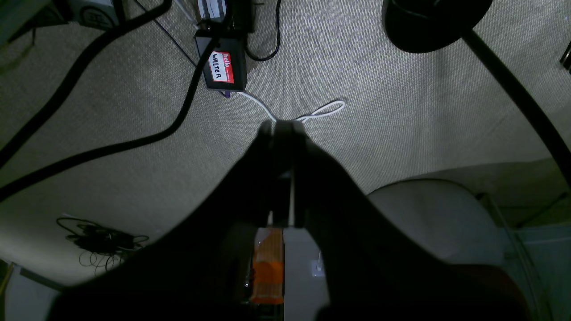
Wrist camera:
How far from the camera would you say the red name label near x=222, y=67 is? (Unit: centimeters) Just the number.

54.8

How far is the surface at x=331, y=37 from where the picture was taken? (Unit: centimeters) Just the number.

58.5

The surface at x=157, y=117 is how far from the red name label near x=222, y=67? (Unit: centimeters) Just the number.

37.9

Which one is more in the foreground, the surface at x=157, y=117 or the surface at x=296, y=241?

surface at x=157, y=117

Which has more distance from the camera: the surface at x=54, y=232 or the surface at x=425, y=124?

surface at x=54, y=232

Order the surface at x=35, y=86 and the surface at x=502, y=278 by distance to the camera: which is closest?

surface at x=35, y=86

